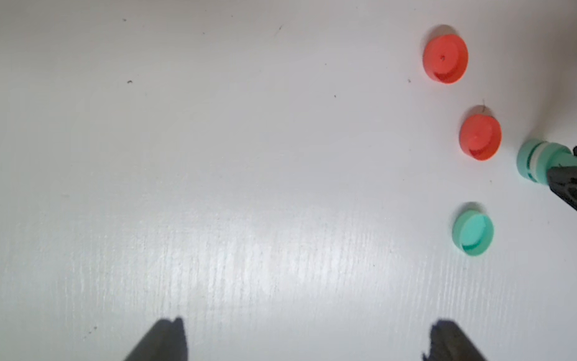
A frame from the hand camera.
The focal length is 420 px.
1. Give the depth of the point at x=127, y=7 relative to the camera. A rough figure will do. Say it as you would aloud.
seven inches
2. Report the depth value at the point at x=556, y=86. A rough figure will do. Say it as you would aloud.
ten inches
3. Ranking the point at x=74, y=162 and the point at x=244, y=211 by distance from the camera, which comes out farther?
the point at x=244, y=211
